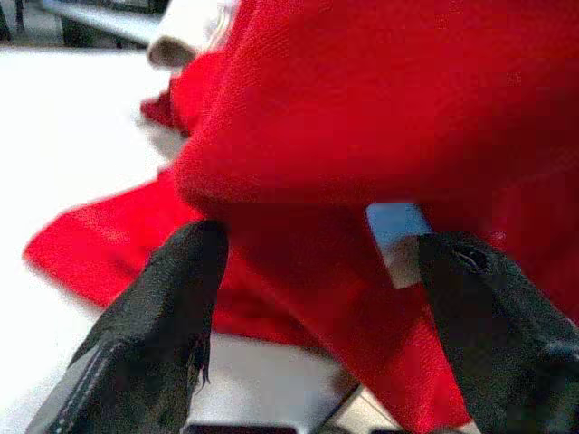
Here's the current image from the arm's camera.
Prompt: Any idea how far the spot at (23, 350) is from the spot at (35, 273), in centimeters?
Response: 4.6 cm

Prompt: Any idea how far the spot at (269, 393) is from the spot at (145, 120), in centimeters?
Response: 33.2 cm

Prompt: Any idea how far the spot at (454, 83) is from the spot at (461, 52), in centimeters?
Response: 0.5 cm

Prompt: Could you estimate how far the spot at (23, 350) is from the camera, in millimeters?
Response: 145 mm

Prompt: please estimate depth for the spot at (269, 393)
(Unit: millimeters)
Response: 147 mm

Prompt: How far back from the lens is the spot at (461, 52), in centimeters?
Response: 6.3 cm

